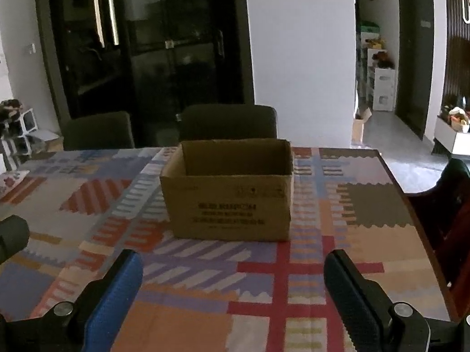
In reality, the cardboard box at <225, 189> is 225 mm wide.
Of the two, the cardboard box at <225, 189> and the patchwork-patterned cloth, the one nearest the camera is the patchwork-patterned cloth.
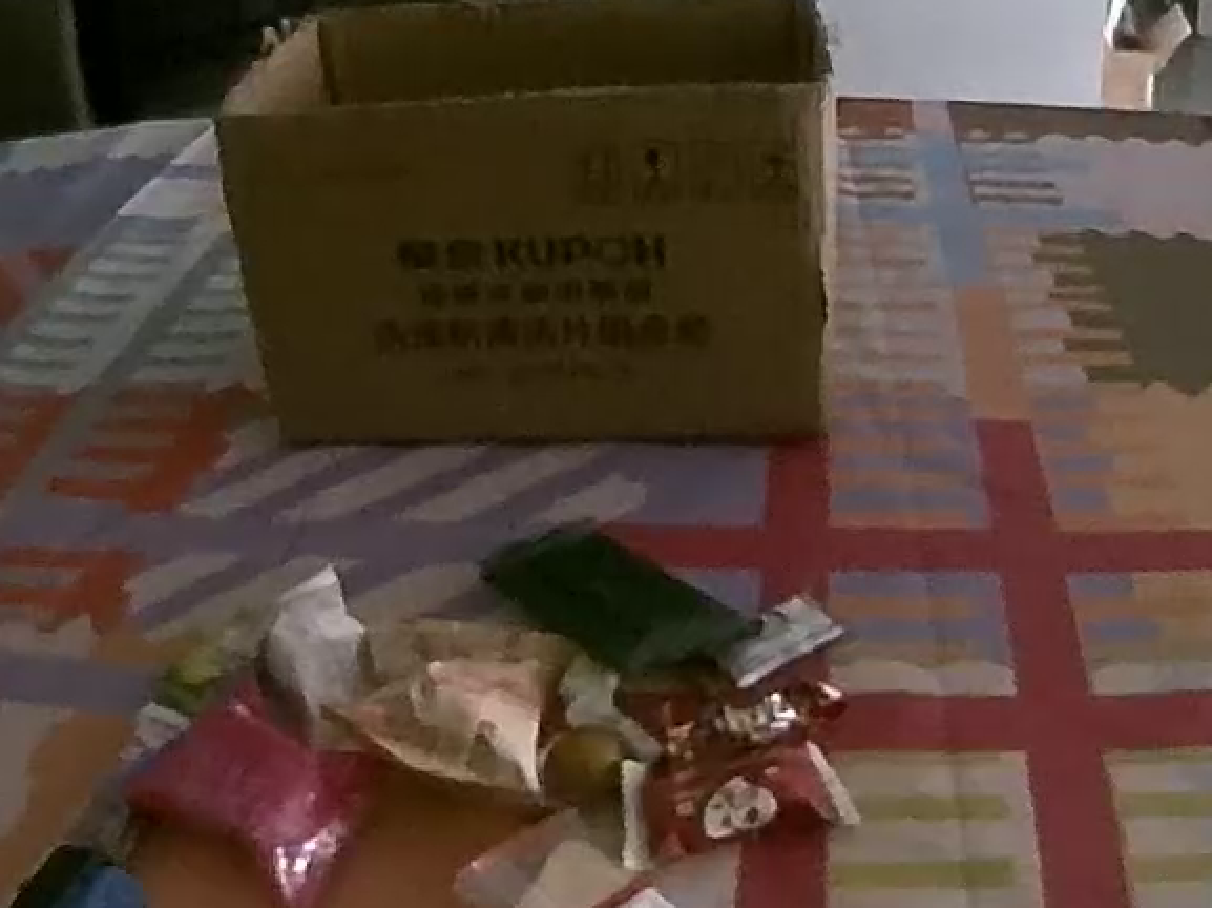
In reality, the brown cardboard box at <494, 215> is 228 mm wide.
